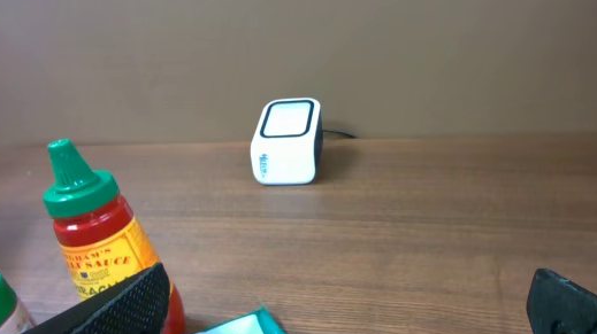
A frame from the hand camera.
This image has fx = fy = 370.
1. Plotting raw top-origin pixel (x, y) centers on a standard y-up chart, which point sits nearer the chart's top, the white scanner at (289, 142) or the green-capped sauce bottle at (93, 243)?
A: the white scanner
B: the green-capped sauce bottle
B
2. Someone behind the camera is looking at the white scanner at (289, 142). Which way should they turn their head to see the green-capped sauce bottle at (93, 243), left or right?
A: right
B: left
B
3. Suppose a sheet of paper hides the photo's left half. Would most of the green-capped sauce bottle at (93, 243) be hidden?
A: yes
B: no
A
